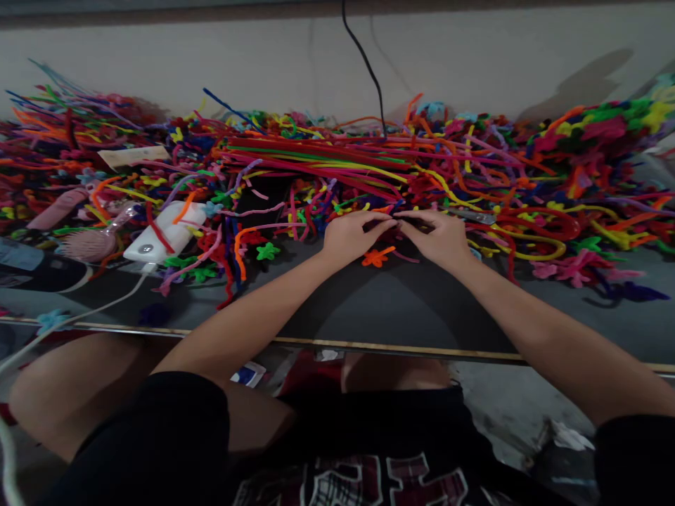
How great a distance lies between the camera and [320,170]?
37.4 centimetres

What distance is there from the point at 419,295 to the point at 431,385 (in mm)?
227

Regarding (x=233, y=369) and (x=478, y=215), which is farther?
(x=478, y=215)

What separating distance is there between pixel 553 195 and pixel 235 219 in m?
0.511

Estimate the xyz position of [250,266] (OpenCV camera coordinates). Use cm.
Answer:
(-13.7, 2.7, 35.2)

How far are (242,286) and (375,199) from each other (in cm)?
28.8

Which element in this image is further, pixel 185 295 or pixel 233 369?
pixel 185 295

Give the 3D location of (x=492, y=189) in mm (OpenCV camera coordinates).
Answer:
(253, -138, 361)

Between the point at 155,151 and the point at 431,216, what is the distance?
1.781 ft

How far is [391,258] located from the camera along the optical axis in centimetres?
34.1

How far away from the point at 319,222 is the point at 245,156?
19.4cm

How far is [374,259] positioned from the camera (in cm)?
33.2

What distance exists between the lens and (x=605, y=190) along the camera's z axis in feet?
1.039

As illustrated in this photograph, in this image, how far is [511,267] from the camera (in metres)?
0.320

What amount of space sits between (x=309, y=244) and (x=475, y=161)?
325 millimetres

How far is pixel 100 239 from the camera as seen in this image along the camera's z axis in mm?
368

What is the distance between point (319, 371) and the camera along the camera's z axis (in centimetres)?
49.8

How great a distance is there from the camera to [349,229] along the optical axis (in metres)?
0.295

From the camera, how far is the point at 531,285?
0.310 m

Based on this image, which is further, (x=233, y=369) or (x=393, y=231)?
(x=393, y=231)

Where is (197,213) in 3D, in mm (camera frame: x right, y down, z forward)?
(-232, -87, 370)
